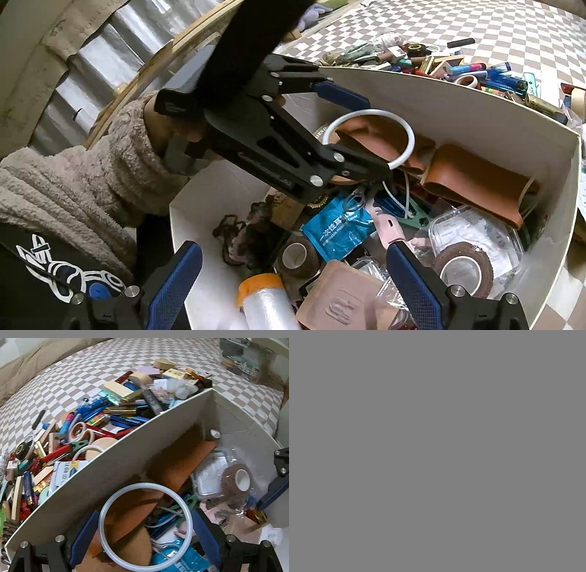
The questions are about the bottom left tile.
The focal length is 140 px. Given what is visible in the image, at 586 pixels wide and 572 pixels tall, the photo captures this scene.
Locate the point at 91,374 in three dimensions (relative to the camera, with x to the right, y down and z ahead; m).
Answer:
(-0.196, -0.317, 0.434)

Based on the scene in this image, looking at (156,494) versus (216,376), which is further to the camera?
(216,376)

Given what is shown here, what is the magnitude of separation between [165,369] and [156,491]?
1.309 ft

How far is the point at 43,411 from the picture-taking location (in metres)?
0.35

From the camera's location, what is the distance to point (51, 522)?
0.10m

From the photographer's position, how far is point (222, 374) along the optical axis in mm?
411

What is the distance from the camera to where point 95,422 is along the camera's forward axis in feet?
0.89

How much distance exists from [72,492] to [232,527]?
0.603 ft

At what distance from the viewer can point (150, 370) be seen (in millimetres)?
370

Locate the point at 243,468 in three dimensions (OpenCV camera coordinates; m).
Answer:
(0.130, 0.013, 0.147)

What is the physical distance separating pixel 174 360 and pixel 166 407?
1.196ft

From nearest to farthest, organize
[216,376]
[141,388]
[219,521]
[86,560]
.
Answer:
1. [86,560]
2. [219,521]
3. [141,388]
4. [216,376]

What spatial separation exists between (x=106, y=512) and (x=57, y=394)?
1.587 ft

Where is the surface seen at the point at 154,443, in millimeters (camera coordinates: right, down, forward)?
(11, -13, 149)

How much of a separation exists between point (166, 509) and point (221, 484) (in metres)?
0.08

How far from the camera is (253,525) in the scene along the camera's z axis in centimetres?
12.6

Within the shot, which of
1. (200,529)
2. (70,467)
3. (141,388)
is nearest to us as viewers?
(200,529)

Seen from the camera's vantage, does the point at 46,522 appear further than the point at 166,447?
No

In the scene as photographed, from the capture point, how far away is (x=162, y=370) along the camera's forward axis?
14.86 inches

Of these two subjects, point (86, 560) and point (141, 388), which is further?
point (141, 388)

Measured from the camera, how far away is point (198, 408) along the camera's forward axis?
160mm

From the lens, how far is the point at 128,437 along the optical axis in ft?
0.36
